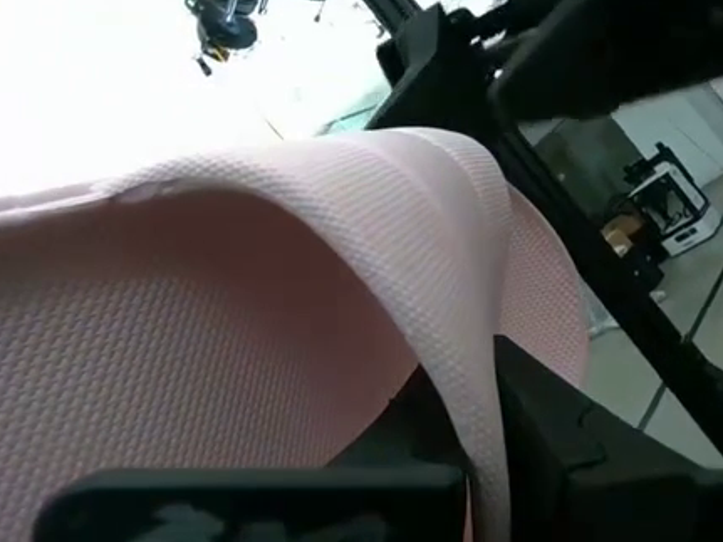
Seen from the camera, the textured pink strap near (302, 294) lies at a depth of 12 cm.
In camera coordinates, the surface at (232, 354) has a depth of 12 cm.
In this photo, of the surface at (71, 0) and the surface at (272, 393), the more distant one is the surface at (71, 0).
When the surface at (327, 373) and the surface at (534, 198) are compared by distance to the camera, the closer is the surface at (327, 373).
